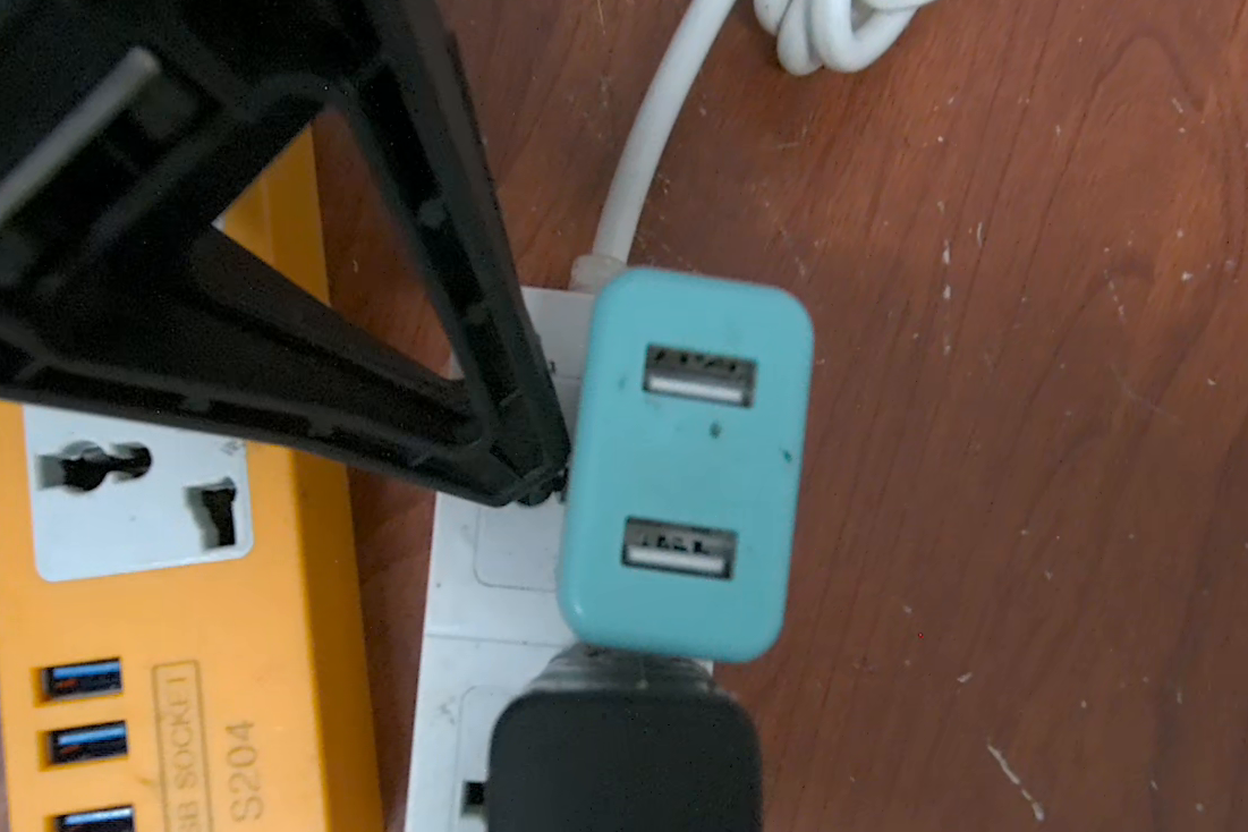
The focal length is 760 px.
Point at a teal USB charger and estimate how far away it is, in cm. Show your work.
Location: (685, 461)
Opposite edges: (575, 453), (799, 479)
Span in the image = √((799 - 575)² + (479 - 453)²) = 226 px
True span ≈ 2.5 cm
Distance = focal length · true span / span in the image = 760 · 2.5 / 226 = 8.4 cm
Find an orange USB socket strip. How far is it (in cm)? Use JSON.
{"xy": [170, 680], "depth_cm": 12.1}
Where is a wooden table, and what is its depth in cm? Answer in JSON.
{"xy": [1229, 562], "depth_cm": 17.2}
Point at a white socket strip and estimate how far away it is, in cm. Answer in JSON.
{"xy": [448, 610], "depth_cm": 12.5}
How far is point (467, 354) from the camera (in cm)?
9.8
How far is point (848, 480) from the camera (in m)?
0.17
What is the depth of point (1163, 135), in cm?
17.6
